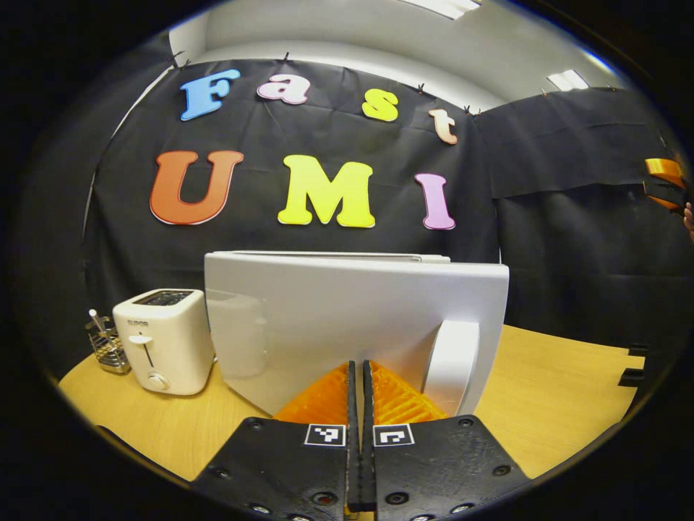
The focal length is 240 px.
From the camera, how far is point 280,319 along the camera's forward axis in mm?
175

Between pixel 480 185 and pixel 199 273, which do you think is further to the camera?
pixel 480 185

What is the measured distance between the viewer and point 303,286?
0.535 ft

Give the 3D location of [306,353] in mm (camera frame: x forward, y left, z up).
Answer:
(167, 33, -83)

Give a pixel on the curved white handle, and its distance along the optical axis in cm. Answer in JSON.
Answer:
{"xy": [451, 365], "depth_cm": 9.9}

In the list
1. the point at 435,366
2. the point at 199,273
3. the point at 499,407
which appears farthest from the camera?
the point at 199,273

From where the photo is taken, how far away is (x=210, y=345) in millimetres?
357

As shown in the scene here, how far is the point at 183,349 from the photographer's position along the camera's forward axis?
9.03 inches

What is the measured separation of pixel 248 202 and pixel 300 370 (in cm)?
61.2

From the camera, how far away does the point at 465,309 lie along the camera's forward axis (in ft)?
0.393

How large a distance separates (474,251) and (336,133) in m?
0.812

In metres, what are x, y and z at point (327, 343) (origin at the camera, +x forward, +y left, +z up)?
(0.157, 0.015, -0.068)

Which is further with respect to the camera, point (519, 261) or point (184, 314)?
point (519, 261)

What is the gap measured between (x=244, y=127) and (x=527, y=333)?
1174mm

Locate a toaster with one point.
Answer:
[163,340]

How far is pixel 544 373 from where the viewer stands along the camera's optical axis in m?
0.266

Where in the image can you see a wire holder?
(106,346)

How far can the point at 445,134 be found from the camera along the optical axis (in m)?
0.926

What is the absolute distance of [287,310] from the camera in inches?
6.74

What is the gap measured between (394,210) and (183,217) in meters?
0.706
